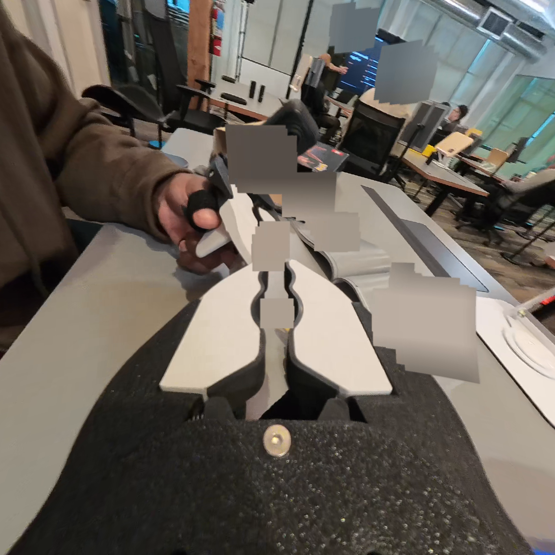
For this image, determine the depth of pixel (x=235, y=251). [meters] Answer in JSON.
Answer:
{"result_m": 0.240}
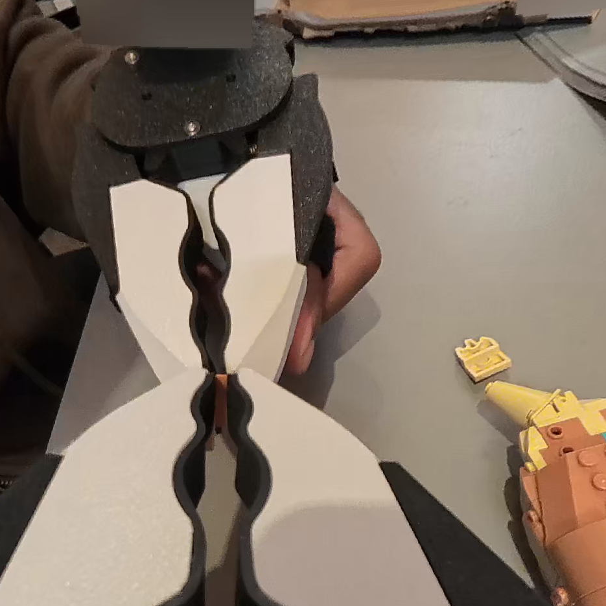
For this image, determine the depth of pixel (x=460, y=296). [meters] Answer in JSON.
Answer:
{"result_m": 0.270}
